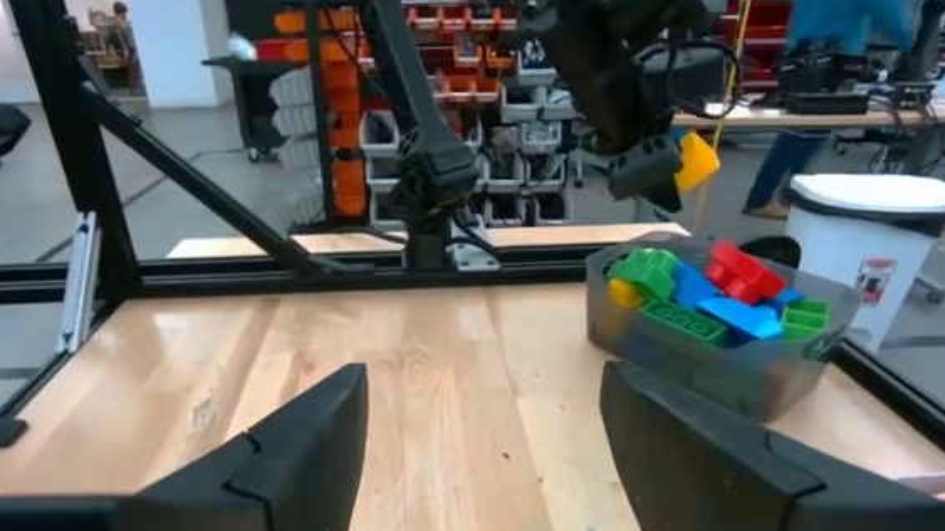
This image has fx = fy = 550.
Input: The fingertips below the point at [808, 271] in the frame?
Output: yes
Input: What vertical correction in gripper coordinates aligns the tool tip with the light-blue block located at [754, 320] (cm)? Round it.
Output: down 12 cm
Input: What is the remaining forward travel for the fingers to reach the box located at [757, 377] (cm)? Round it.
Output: 27 cm
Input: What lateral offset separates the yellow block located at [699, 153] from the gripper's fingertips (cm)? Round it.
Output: right 20 cm
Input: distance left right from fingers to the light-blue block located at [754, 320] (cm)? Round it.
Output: right 25 cm
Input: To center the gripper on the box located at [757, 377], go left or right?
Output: right
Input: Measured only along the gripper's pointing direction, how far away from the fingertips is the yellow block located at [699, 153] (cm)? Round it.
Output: 34 cm
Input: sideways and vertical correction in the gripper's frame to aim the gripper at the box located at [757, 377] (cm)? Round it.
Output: right 24 cm; down 15 cm
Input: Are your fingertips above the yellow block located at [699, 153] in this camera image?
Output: no
